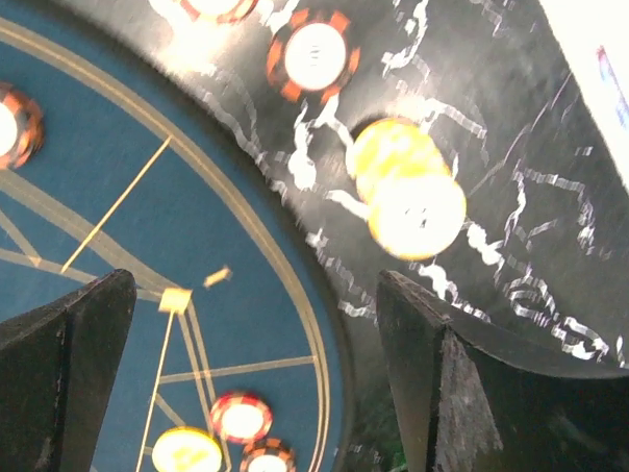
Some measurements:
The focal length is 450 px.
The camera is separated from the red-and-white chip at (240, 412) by 12 inches.
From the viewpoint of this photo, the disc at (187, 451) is 13 inches away.
